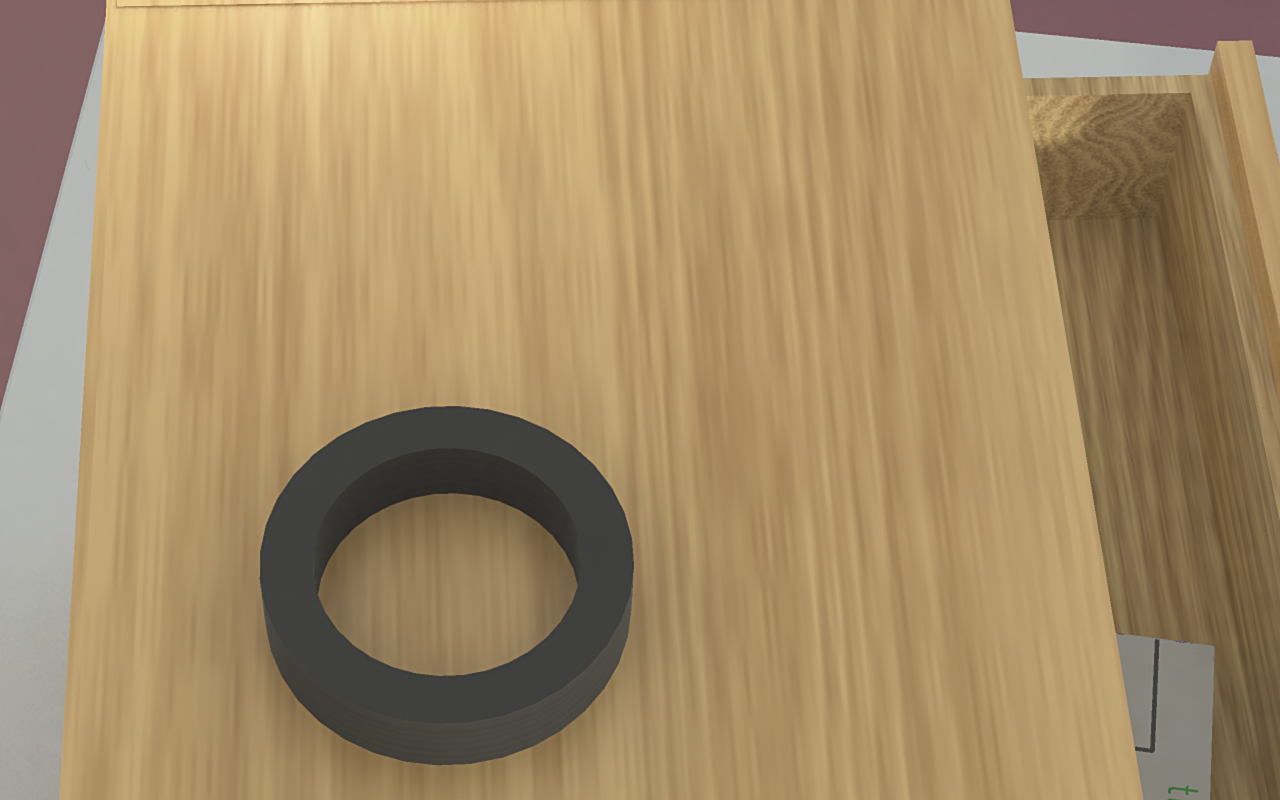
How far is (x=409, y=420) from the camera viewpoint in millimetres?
893

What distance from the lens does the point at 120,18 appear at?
101.1 cm

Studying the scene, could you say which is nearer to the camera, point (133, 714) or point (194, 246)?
point (133, 714)

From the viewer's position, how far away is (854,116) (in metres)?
1.00

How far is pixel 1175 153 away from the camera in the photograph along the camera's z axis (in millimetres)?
1077

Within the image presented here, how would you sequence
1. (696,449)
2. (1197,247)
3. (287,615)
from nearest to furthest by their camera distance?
(287,615), (696,449), (1197,247)

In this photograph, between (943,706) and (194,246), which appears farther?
(194,246)

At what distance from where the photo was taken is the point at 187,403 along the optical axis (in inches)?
36.34

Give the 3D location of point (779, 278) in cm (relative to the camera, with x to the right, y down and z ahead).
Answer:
(4.4, -3.8, 95.8)

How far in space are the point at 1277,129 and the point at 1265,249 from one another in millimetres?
460

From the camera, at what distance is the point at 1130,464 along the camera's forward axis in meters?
1.05

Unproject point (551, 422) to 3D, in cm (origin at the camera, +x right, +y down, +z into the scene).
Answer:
(-2.7, 0.7, 92.4)

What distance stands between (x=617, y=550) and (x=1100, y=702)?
5.70 inches

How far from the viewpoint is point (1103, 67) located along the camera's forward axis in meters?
1.46

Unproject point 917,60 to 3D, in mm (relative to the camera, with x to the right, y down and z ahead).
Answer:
(92, -112, 1012)

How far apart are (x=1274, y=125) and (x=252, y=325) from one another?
25.91 inches

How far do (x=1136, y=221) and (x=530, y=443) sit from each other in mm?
313

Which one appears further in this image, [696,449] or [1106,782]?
[696,449]

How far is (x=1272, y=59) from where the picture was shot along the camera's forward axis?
1462mm

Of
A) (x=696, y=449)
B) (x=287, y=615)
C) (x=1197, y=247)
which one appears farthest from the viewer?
(x=1197, y=247)

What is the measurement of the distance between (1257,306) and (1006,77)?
111mm

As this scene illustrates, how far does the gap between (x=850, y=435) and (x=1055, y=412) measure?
0.209 feet

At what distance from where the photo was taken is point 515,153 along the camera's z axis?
0.98 meters
